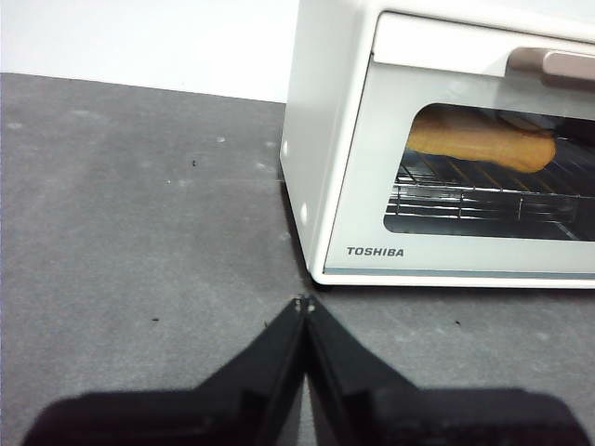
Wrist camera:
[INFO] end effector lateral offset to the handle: 121 mm right
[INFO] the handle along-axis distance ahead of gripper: 112 mm
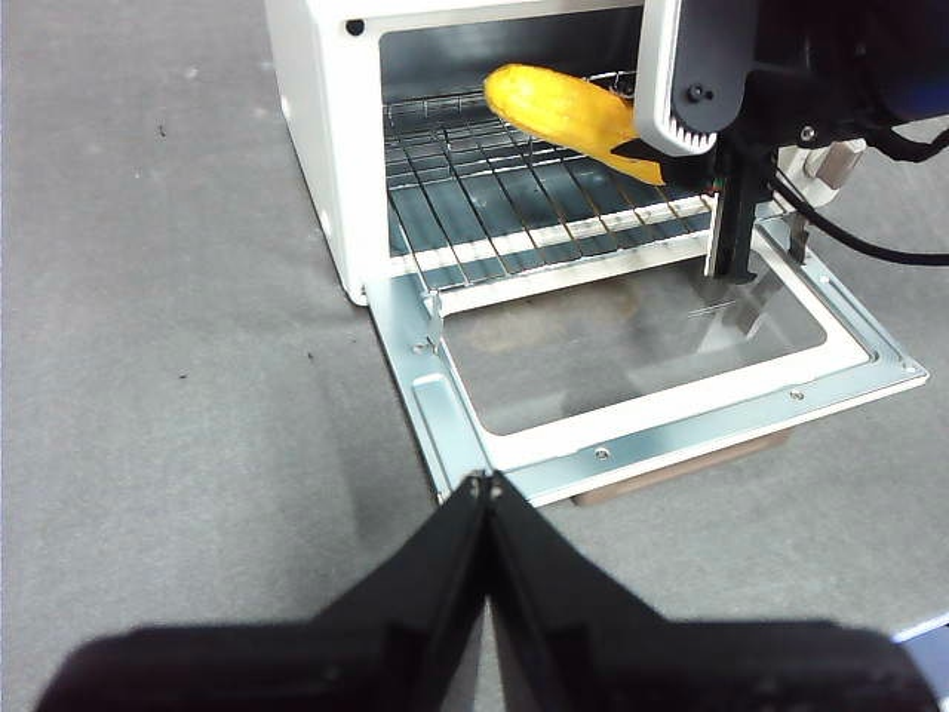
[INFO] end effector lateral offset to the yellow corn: 33 mm right
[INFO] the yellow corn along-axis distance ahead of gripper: 246 mm
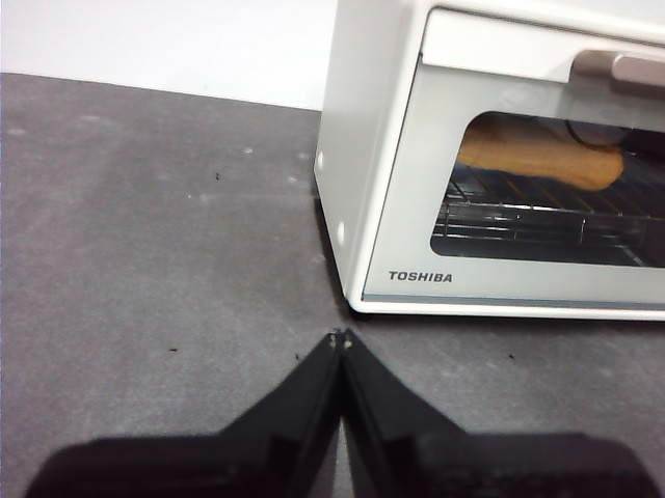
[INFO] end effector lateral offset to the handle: 122 mm right
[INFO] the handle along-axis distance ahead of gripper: 111 mm
